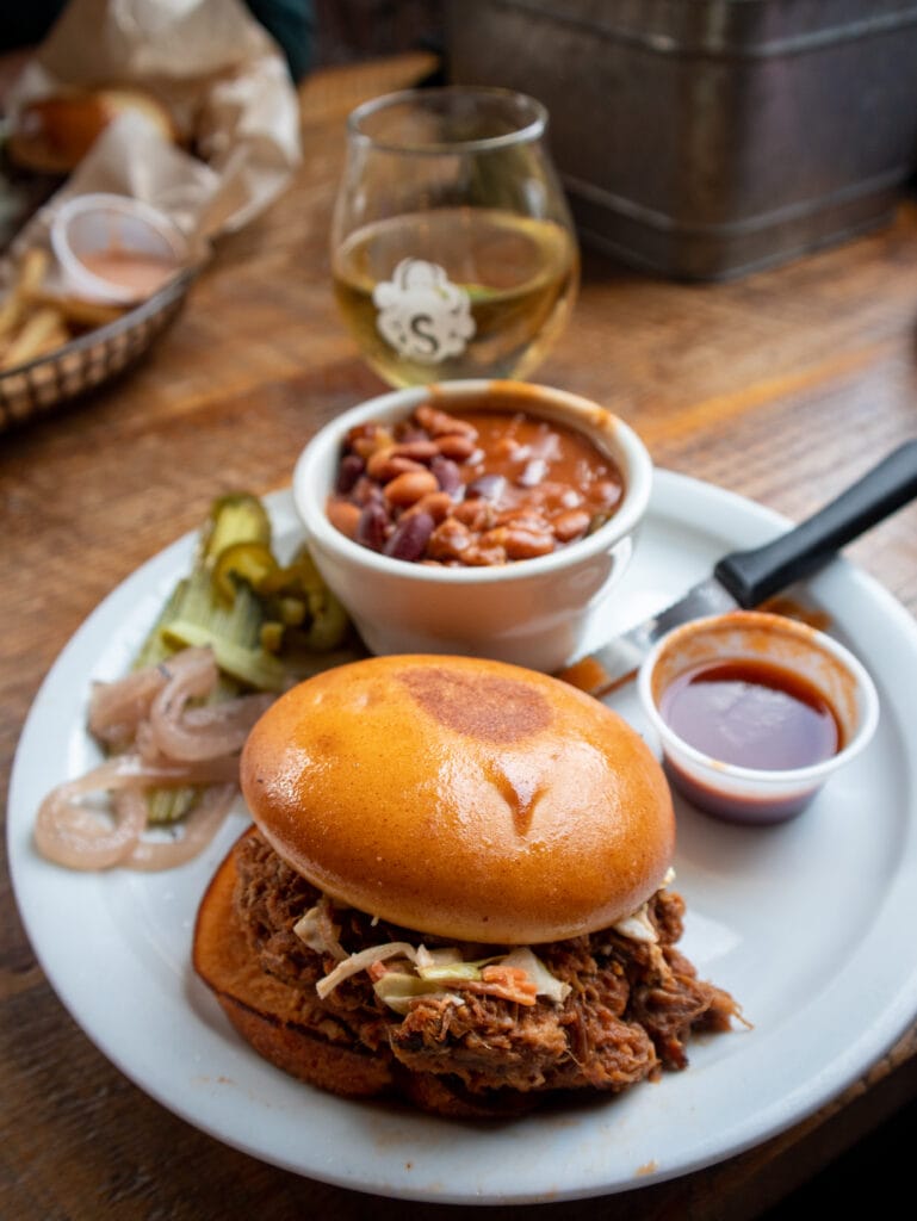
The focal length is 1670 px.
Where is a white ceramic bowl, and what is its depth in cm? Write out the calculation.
Pixel: (476, 596)
Edges: (313, 552), (632, 538)
Span in the image = √((632 − 313)² + (552 − 538)²) = 319 px
True span ≈ 9.7 cm
Distance = focal length × true span / span in the image = 1670 × 9.7 / 319 = 50.8 cm
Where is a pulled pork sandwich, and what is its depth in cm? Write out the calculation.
Pixel: (454, 891)
Edges: (246, 795), (736, 1015)
Span in the image = √((736 − 246)² + (1015 − 795)²) = 537 px
True span ≈ 13.1 cm
Distance = focal length × true span / span in the image = 1670 × 13.1 / 537 = 40.7 cm
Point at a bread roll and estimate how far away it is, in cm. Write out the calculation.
Pixel: (460, 799)
Edges: (245, 751), (673, 843)
Span in the image = √((673 − 245)² + (843 − 751)²) = 438 px
True span ≈ 10.7 cm
Distance = focal length × true span / span in the image = 1670 × 10.7 / 438 = 40.8 cm
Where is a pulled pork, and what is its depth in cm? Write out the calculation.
Pixel: (477, 1027)
Edges: (251, 943), (726, 1027)
Span in the image = √((726 − 251)² + (1027 − 943)²) = 482 px
True span ≈ 11.7 cm
Distance = focal length × true span / span in the image = 1670 × 11.7 / 482 = 40.5 cm
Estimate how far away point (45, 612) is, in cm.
60.3
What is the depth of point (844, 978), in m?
0.419
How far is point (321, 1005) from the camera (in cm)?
40.6
